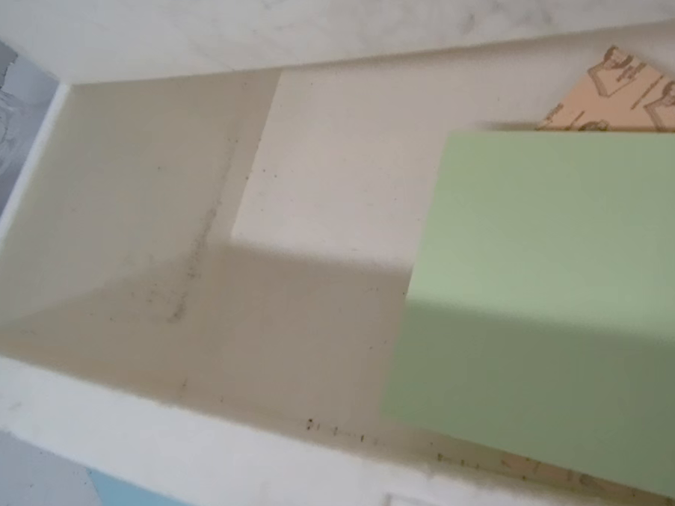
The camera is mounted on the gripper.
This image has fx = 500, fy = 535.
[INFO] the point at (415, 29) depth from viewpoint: 3.5 in
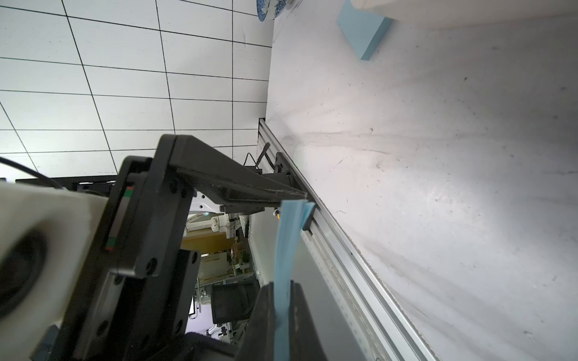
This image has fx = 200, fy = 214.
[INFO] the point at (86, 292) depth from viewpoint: 3.1 in
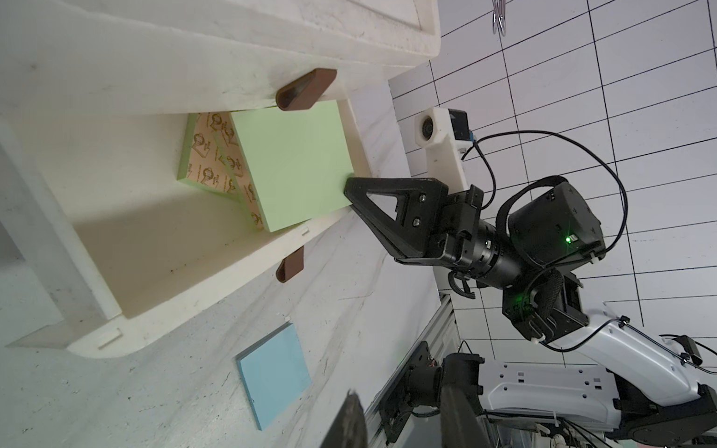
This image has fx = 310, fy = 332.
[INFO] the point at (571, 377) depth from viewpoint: 16.7 in
